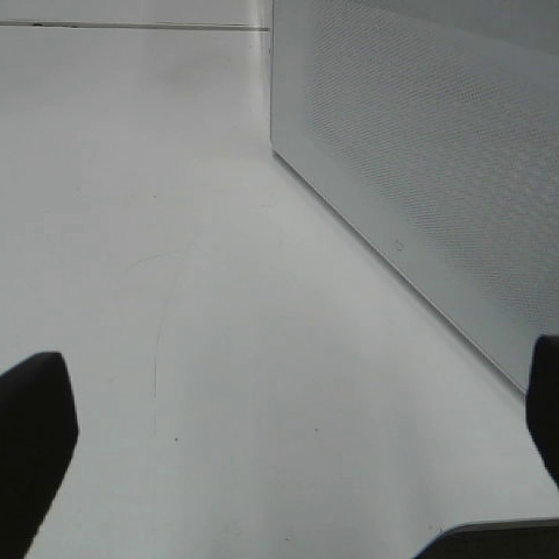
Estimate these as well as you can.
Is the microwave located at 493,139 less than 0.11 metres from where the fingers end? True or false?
false
